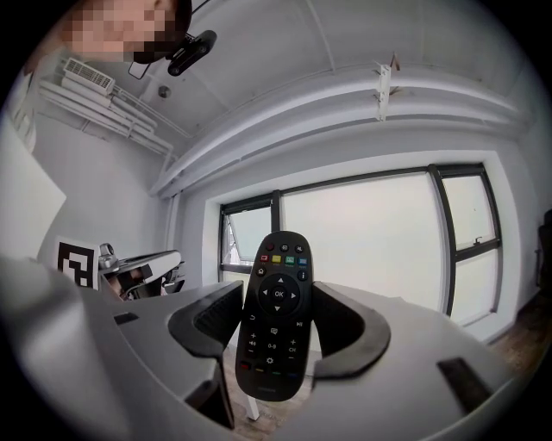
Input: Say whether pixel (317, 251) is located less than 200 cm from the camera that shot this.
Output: yes
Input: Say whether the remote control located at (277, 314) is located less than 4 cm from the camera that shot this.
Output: no
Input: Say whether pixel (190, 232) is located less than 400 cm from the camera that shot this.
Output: yes
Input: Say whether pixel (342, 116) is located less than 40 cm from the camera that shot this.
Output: no
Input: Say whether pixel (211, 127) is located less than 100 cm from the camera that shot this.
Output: no
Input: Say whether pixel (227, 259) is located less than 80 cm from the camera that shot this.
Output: no
